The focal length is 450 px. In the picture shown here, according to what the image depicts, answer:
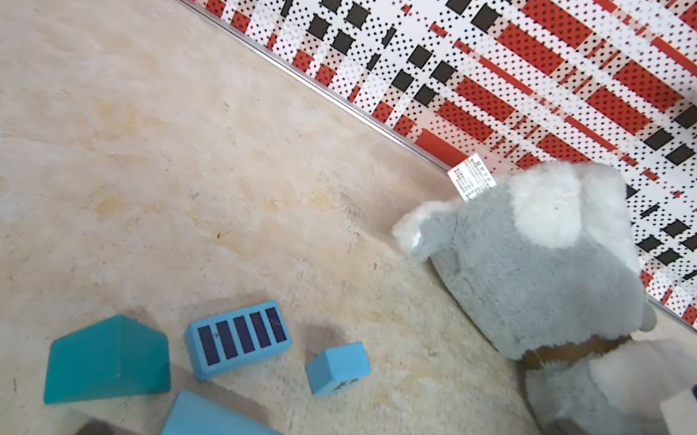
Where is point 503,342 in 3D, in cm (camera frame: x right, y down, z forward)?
(11.7, 8.7, 35.5)

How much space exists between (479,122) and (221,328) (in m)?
0.386

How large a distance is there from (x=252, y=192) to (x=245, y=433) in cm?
17.3

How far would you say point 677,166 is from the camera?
0.514 m

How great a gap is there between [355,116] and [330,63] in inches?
2.86

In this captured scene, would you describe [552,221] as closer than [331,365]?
No

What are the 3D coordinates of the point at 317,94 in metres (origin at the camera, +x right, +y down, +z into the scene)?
(-0.034, -0.122, 0.468)

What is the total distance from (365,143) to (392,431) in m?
0.259

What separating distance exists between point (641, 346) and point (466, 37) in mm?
304

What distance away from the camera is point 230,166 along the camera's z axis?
355 millimetres

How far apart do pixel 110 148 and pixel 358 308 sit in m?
0.208

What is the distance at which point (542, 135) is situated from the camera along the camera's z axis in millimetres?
523

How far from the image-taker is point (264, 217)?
343mm

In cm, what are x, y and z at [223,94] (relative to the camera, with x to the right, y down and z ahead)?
(-11.3, -10.4, 39.5)

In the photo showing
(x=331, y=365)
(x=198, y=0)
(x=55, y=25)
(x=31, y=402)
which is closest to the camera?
(x=31, y=402)

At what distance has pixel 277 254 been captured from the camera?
0.330 meters

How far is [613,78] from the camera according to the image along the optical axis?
1.522ft

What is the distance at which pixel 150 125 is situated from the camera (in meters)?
0.335

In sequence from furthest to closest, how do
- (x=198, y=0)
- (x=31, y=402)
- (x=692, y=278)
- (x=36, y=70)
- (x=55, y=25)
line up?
(x=692, y=278) → (x=198, y=0) → (x=55, y=25) → (x=36, y=70) → (x=31, y=402)

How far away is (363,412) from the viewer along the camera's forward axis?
11.68 inches

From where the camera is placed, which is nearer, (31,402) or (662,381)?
(31,402)

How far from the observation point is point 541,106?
50.0 cm

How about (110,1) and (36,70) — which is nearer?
(36,70)
